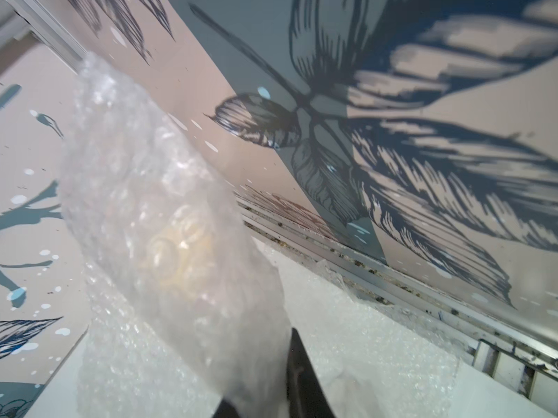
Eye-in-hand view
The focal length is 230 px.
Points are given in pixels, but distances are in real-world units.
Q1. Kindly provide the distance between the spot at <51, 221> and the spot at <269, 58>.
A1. The distance of the spot at <51, 221> from the spot at <269, 58> is about 0.574m.

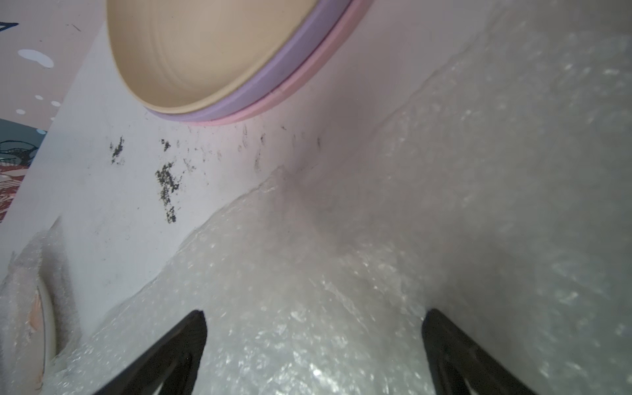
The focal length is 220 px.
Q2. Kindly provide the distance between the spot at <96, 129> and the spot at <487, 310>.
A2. The distance of the spot at <96, 129> from the spot at <487, 310> is about 0.363m.

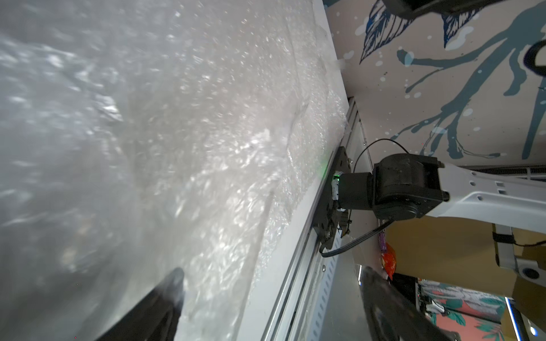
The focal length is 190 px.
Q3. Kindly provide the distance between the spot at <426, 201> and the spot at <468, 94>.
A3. The distance of the spot at <426, 201> from the spot at <468, 94> is about 0.349m.

